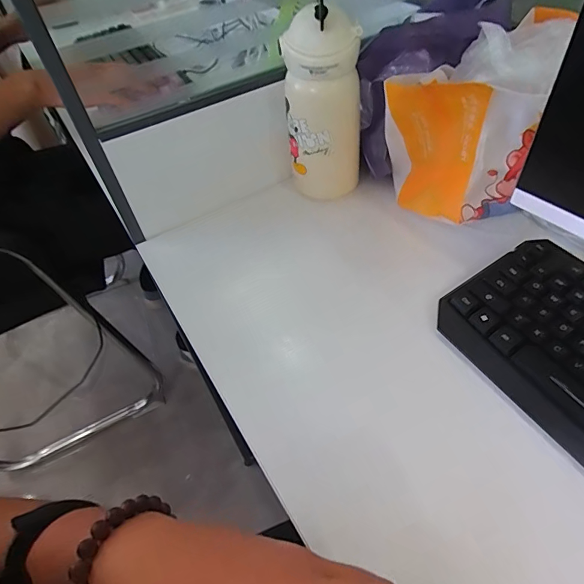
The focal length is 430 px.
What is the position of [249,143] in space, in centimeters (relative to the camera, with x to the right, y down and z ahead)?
(-5.4, -18.8, 54.3)

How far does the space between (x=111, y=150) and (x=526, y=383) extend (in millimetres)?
458

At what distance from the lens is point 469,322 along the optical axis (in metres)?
0.375

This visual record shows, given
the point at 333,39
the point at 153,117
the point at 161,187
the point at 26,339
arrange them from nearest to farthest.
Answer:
the point at 333,39 < the point at 153,117 < the point at 161,187 < the point at 26,339

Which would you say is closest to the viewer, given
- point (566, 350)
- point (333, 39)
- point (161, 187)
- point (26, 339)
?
point (566, 350)

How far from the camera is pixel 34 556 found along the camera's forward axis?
26.5cm

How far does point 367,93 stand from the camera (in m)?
0.519

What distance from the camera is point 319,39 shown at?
0.420 metres

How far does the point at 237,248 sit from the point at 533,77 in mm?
369

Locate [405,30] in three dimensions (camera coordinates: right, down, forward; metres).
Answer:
(0.123, -0.285, 0.458)

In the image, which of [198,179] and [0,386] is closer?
[198,179]

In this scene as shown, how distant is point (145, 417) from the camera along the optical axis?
123.0 centimetres

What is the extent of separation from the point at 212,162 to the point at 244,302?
0.189 meters

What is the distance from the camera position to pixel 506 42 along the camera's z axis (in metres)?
0.374

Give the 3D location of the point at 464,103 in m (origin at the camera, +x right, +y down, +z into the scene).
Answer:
(0.170, -0.186, 0.414)

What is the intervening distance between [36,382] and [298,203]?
1.430m

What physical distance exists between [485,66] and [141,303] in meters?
1.365

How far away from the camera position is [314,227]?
53.5 cm

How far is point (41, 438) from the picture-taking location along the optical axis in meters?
1.189

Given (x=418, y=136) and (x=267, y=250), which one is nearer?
(x=418, y=136)

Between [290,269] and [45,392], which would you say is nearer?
[290,269]

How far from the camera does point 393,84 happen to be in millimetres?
411

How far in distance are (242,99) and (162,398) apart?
96.0 cm
